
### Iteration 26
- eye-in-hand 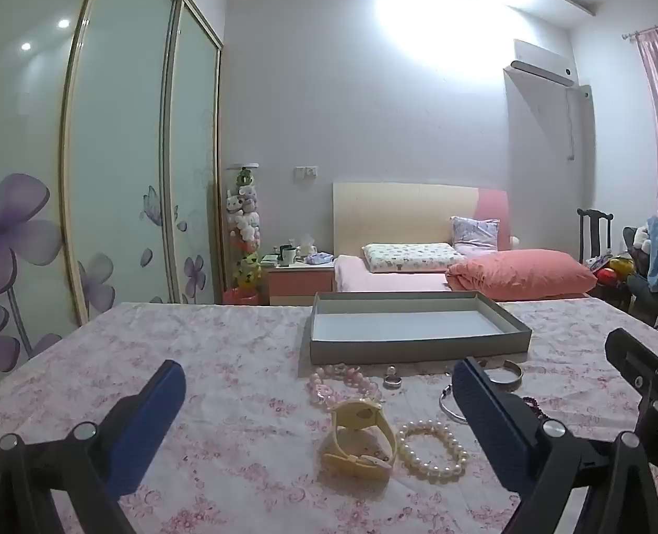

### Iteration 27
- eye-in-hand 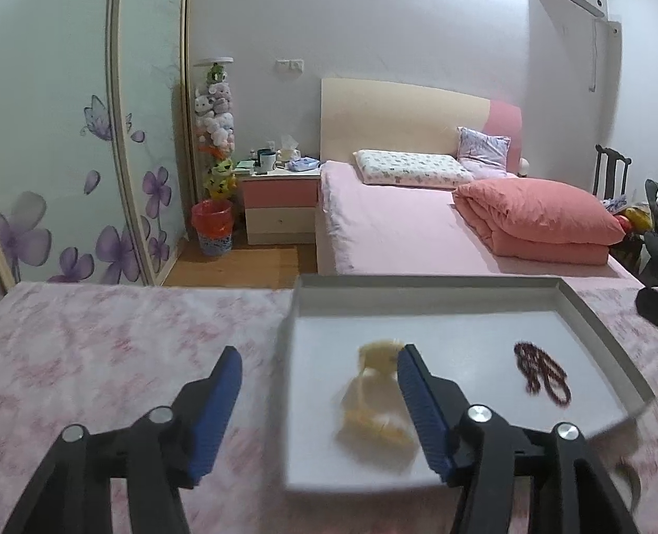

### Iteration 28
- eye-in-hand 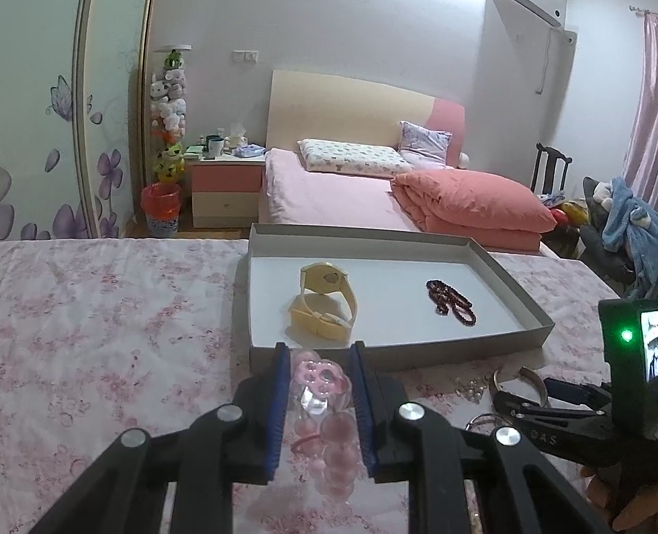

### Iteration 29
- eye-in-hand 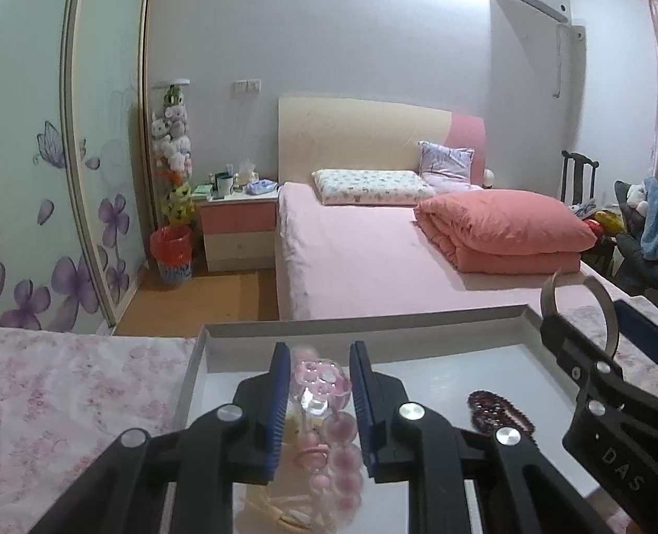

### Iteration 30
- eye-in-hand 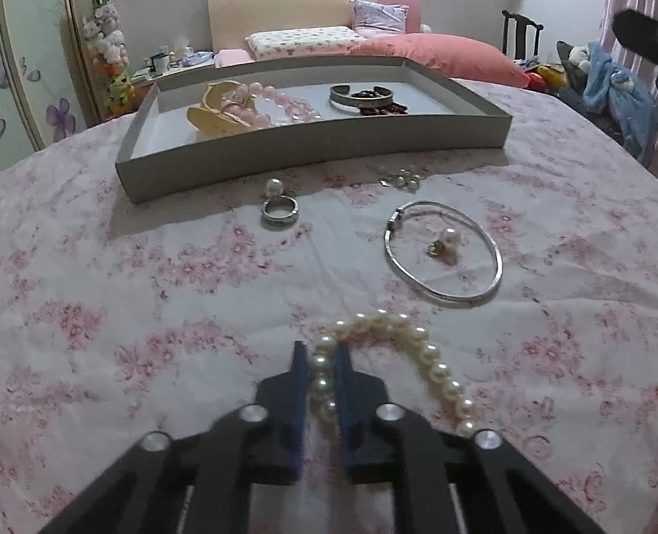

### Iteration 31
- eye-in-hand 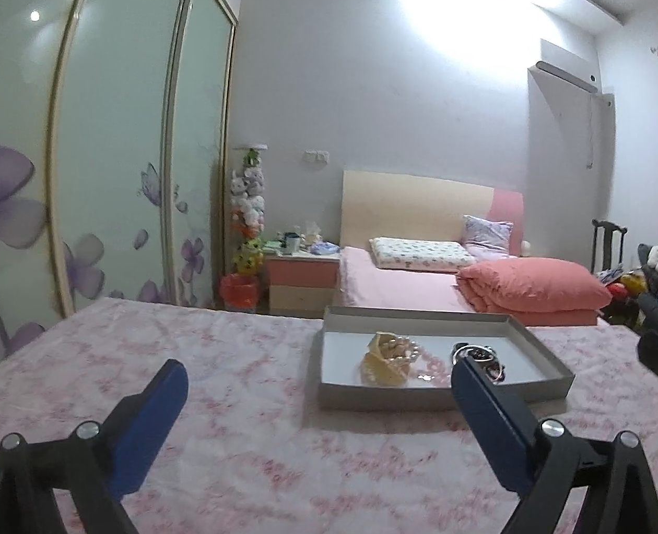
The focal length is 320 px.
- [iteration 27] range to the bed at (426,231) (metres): 1.21
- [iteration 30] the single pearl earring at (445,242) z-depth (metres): 0.16
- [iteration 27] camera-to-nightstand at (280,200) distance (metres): 1.81
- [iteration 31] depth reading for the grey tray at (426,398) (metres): 0.30
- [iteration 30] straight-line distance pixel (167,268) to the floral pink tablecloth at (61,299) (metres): 0.07
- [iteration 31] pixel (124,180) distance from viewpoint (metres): 1.06
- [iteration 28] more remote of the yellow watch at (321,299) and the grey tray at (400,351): yellow watch
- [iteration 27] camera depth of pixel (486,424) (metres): 0.07
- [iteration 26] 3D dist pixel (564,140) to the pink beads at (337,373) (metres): 3.26
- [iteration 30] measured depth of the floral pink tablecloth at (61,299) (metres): 0.14
